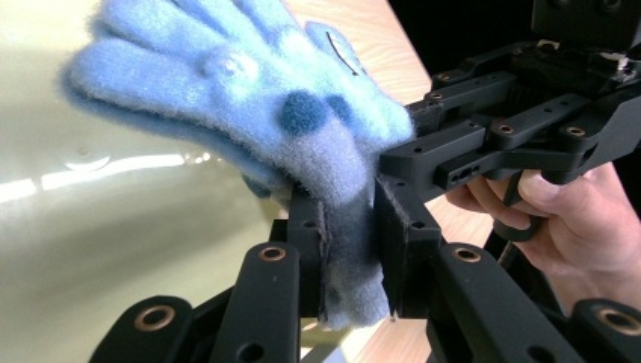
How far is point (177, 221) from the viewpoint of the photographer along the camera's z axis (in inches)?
7.90

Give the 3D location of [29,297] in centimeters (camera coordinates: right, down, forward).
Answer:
(-12.9, 5.1, 14.4)

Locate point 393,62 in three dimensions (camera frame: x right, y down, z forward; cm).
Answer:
(12.0, -19.6, 53.9)

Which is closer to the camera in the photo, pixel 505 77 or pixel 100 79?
pixel 100 79

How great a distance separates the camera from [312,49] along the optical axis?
0.100m

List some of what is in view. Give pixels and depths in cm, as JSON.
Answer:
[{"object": "glove", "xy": [250, 97], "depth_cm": 8.2}]

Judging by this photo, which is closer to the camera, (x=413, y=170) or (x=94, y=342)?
(x=413, y=170)

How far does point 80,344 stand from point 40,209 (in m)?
0.067

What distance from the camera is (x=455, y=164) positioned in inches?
4.19

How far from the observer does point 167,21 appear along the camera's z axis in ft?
0.271

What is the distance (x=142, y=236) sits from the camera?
185mm

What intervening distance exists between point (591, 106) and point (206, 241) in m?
0.208

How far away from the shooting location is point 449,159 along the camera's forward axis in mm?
107

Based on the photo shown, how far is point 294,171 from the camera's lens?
87 mm

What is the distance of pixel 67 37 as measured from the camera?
19.5 centimetres

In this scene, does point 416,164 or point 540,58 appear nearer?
point 416,164

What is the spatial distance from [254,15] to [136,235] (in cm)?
14.5

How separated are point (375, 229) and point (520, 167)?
0.236 ft
